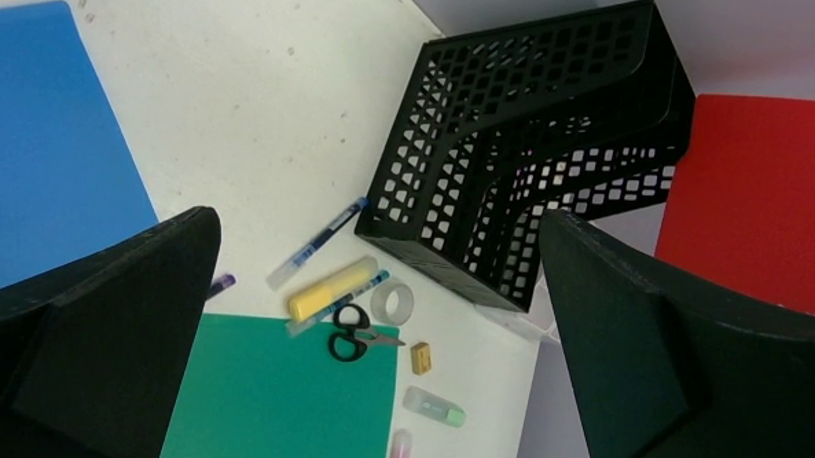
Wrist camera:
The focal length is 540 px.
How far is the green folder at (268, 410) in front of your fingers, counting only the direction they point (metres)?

0.050m

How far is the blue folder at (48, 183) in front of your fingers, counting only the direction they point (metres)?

0.134m

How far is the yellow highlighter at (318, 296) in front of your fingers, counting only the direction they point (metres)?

0.146m

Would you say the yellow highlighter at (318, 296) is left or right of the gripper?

left

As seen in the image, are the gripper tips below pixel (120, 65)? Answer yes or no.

yes

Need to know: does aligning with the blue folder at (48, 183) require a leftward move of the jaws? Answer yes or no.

yes

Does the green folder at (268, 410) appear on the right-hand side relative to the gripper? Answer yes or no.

no

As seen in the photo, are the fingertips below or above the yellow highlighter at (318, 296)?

above

